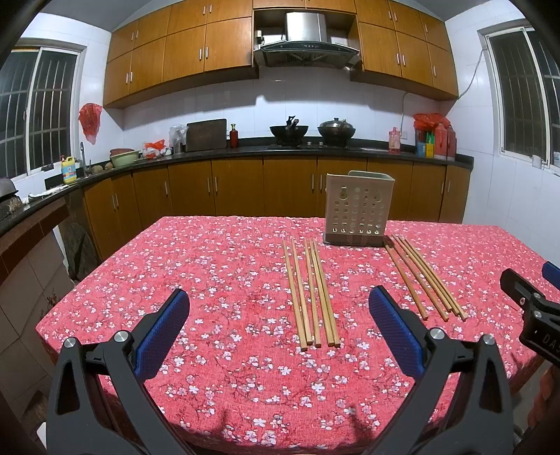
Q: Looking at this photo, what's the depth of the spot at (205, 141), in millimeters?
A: 1889 millimeters
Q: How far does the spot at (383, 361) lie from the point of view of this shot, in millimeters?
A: 180 millimeters
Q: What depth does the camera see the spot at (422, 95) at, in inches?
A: 64.4 inches
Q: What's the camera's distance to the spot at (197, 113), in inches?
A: 72.5 inches
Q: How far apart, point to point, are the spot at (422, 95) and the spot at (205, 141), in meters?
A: 2.366 meters
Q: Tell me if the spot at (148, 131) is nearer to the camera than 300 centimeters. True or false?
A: true
